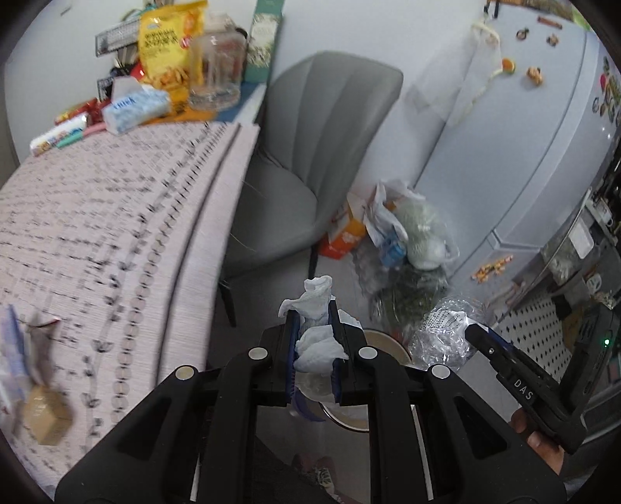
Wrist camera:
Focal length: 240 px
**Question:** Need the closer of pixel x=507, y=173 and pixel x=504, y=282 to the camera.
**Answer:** Pixel x=507, y=173.

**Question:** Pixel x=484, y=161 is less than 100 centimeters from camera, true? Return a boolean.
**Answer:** True

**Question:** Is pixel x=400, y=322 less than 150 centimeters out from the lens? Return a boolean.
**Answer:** True

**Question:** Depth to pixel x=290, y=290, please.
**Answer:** Roughly 102.0 centimeters.

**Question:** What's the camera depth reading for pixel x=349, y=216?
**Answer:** Roughly 100.2 centimeters.

